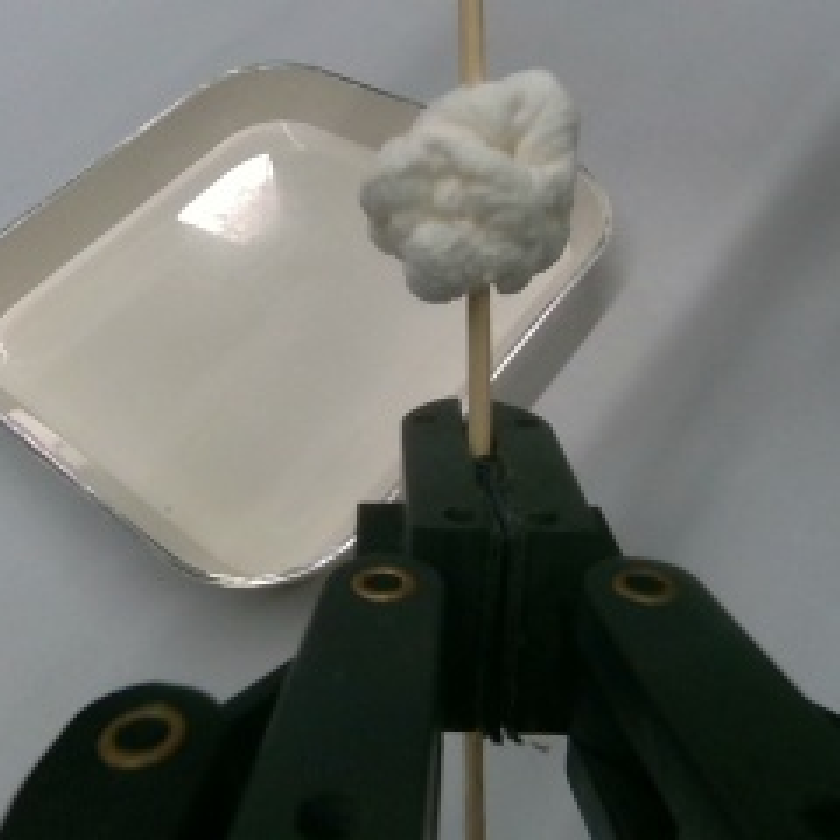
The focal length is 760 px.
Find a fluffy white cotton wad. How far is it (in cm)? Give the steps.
Location: (467, 190)
Edge pixels: (370, 221), (576, 167)
Apparent size = sqrt((576 - 370)^2 + (221 - 167)^2) = 213 px
Physical size ≈ 2.6 cm
Distance = focal length * physical size / apparent size = 760 * 2.6 / 213 = 9.3 cm
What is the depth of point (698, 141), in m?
0.237
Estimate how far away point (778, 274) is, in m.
0.202
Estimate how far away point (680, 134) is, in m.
0.239
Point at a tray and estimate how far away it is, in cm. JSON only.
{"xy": [183, 327], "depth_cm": 21.4}
